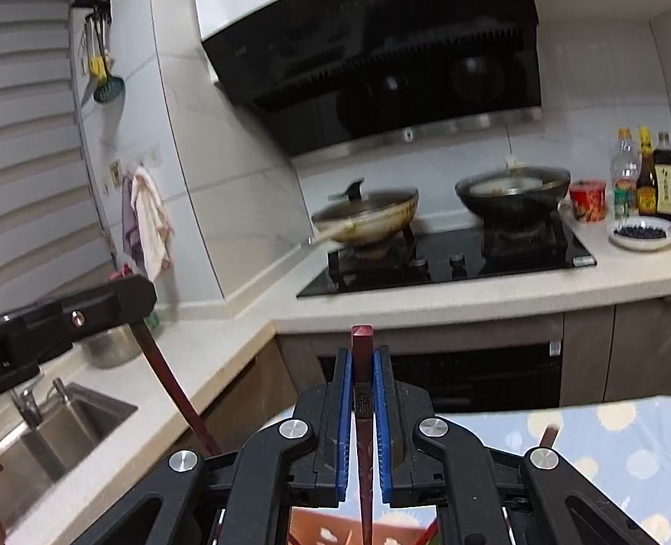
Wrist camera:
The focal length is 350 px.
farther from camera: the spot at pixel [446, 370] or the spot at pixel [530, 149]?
the spot at pixel [530, 149]

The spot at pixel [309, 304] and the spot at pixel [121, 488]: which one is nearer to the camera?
the spot at pixel [121, 488]

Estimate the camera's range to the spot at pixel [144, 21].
about 702 mm

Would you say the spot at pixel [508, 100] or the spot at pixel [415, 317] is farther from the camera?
the spot at pixel [508, 100]

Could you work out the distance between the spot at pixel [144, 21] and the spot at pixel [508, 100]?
about 1099 mm

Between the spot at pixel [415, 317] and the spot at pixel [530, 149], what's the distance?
about 743 mm

